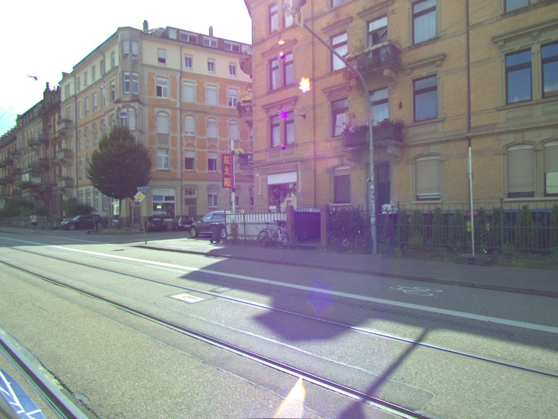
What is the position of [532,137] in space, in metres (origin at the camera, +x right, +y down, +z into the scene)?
(9.70, -2.69, 13.22)

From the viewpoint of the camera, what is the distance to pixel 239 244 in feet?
51.2

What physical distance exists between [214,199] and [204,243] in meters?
23.6

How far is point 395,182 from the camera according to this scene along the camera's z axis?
17.0m

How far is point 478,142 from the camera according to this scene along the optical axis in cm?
1448

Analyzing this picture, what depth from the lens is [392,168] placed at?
20685mm

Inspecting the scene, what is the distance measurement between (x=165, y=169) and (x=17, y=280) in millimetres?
30790

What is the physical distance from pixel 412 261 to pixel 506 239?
8.00ft

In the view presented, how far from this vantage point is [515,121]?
44.4ft

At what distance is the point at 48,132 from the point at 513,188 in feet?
197

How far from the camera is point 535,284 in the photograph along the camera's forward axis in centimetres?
681

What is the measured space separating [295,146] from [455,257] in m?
13.0

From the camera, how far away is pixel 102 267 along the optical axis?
1006 centimetres

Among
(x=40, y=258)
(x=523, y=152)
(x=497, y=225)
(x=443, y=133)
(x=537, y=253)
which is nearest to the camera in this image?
(x=537, y=253)

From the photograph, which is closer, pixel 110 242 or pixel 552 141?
pixel 552 141

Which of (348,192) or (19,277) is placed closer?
(19,277)

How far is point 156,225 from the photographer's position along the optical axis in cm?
3089

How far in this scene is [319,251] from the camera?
39.7 feet

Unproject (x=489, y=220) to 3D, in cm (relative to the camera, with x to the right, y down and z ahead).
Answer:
(580, 28, 954)

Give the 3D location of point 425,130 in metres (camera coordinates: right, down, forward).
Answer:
(6.79, -3.55, 16.02)

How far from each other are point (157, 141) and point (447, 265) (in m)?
34.4

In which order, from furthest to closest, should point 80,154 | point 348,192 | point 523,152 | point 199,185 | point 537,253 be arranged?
point 80,154 → point 199,185 → point 348,192 → point 523,152 → point 537,253

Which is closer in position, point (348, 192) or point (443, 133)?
point (443, 133)
